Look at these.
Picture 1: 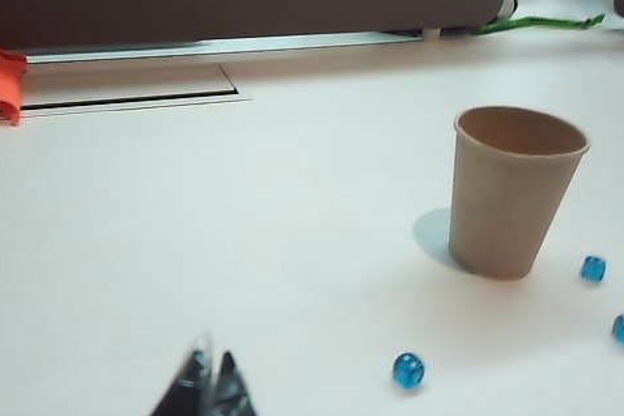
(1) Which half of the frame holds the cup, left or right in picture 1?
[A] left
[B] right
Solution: [B]
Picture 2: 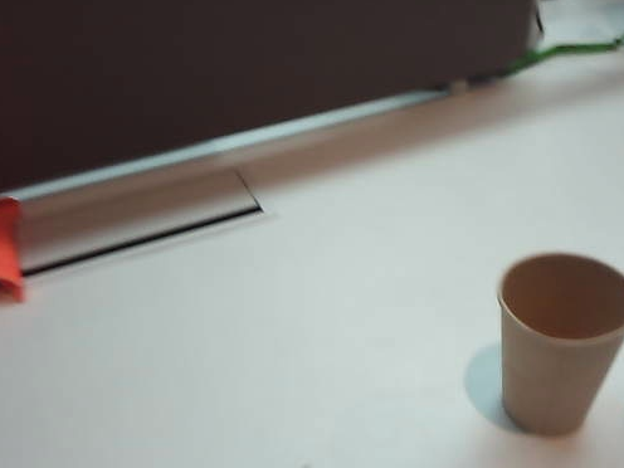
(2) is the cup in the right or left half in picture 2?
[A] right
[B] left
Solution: [A]
